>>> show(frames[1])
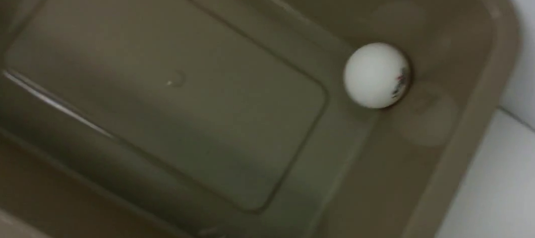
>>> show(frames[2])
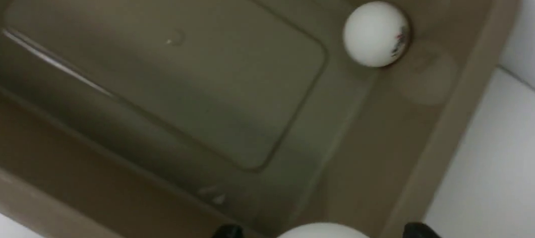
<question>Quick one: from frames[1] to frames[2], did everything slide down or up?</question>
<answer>up</answer>
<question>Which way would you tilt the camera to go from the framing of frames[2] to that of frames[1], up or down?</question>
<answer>up</answer>
